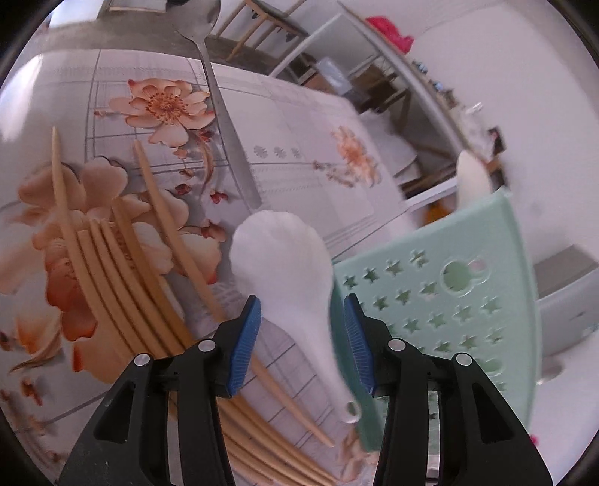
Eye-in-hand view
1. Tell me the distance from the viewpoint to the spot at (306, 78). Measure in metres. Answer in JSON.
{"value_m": 1.431}
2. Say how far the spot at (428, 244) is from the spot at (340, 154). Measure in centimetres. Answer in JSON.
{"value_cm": 21.1}
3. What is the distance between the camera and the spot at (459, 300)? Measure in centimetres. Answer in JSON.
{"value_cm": 10.8}
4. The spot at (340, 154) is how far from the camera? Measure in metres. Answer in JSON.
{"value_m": 0.290}
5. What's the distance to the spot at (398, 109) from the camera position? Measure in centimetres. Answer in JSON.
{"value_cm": 168.7}
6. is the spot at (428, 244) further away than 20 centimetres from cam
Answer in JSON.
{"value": false}
